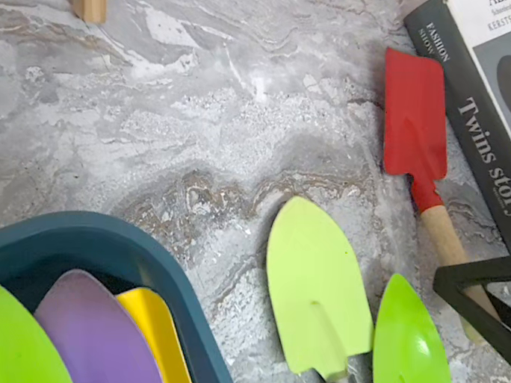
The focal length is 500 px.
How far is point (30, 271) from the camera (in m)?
0.210
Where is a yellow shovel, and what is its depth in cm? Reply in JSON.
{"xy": [142, 299], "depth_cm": 21.8}
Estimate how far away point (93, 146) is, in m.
0.265
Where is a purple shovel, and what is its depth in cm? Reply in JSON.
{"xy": [92, 330], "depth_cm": 21.2}
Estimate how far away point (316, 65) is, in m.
0.361
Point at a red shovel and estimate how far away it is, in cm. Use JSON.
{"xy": [415, 128], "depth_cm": 38.2}
